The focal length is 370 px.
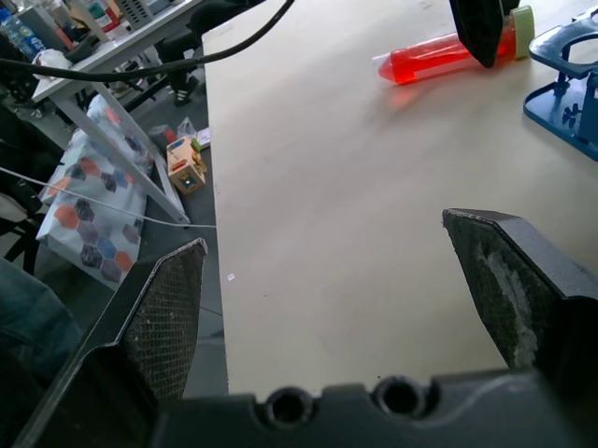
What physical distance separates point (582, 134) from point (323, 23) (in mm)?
346

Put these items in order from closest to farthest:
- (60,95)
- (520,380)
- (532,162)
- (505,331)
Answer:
(520,380) → (505,331) → (532,162) → (60,95)

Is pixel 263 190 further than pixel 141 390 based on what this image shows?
Yes

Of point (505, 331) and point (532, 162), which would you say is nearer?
point (505, 331)

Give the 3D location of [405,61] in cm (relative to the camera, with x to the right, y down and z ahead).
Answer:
(8.8, -13.1, 29.3)

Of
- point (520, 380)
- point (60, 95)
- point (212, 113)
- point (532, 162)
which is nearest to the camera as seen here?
point (520, 380)

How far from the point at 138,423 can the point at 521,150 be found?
0.804 ft

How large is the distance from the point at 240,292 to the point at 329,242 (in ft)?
0.202

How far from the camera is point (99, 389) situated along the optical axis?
0.058 meters

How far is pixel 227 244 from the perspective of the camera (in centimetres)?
25.5

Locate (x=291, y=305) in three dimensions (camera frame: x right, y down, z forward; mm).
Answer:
(-2, 45, 203)

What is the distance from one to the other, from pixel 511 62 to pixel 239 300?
0.886 feet

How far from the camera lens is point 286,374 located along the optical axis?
178mm

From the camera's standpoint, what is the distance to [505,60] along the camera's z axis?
278 mm

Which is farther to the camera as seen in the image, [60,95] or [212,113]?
[60,95]

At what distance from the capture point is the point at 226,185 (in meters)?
0.305

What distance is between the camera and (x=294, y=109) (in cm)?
34.6

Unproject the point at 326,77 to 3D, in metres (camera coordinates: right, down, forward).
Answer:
(0.031, -0.145, 0.364)

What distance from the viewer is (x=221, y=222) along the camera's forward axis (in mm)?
273

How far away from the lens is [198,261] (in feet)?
0.320

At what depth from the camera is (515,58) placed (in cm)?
27.1

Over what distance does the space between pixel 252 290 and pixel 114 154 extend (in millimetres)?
1354

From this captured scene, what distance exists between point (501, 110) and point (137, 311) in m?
0.271
